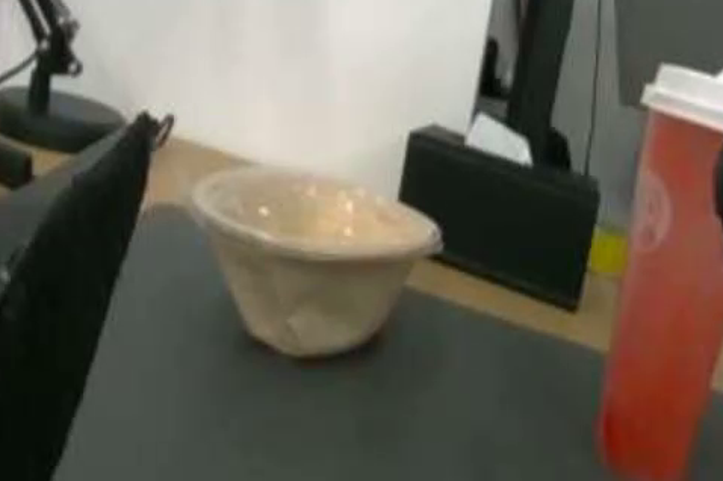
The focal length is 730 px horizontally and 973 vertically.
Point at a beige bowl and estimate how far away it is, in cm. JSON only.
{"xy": [315, 251], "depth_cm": 42.9}
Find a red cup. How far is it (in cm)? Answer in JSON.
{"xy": [678, 286], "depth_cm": 42.8}
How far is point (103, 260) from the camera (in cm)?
11.3
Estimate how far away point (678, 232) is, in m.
0.424
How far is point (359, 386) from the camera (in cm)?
47.3
